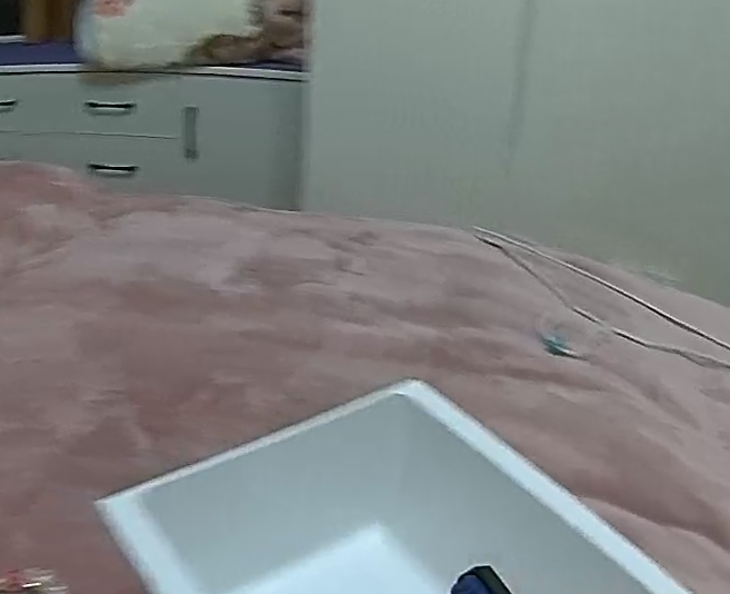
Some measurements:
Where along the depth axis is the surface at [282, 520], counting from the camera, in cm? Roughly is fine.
34
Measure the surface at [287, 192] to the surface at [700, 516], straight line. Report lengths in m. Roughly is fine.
1.35
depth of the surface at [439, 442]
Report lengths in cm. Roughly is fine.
35
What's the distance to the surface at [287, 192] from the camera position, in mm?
1643
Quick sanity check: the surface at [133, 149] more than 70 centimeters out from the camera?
yes
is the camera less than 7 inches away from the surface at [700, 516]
no
